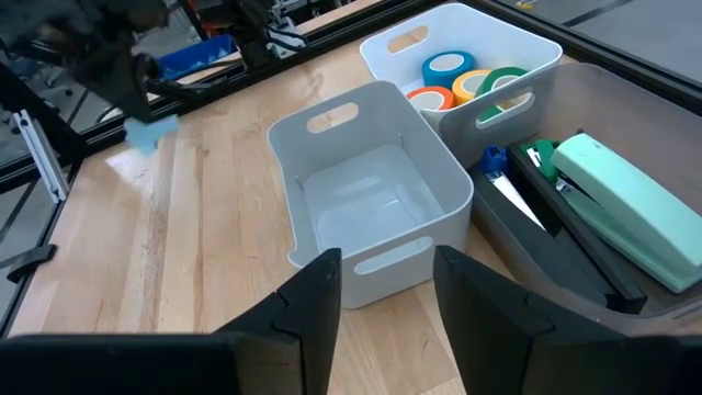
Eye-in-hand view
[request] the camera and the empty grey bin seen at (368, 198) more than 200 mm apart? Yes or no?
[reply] Yes.
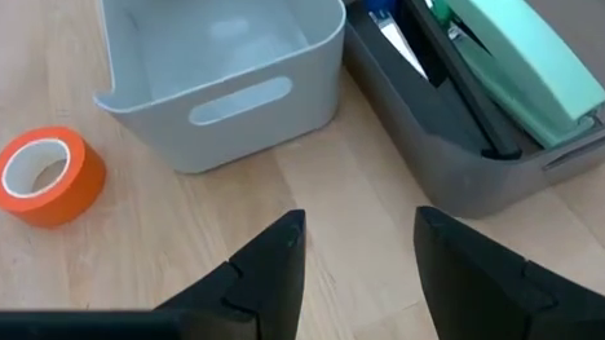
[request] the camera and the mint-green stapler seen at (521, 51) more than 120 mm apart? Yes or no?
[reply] Yes.
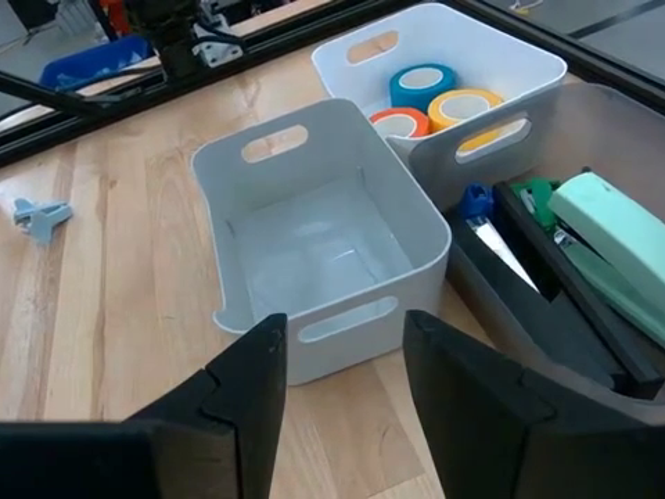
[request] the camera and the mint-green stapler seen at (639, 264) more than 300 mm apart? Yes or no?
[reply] No.
